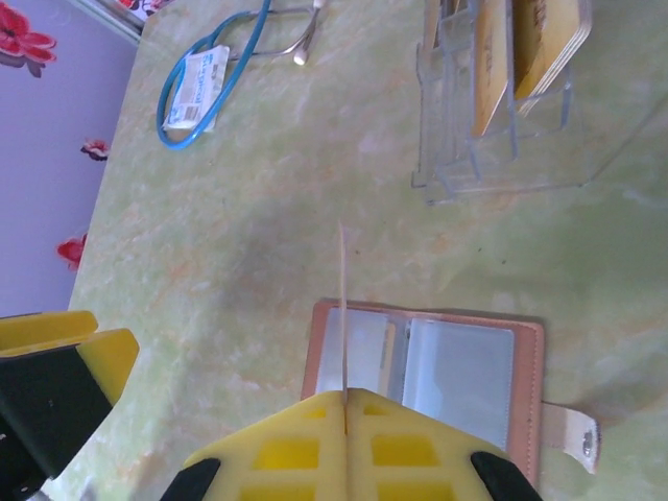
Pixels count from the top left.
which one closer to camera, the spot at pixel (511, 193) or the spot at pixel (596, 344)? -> The spot at pixel (596, 344)
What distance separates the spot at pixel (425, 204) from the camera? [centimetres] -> 28.6cm
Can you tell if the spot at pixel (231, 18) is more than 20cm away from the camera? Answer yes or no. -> Yes
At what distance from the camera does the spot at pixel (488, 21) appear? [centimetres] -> 20.7cm
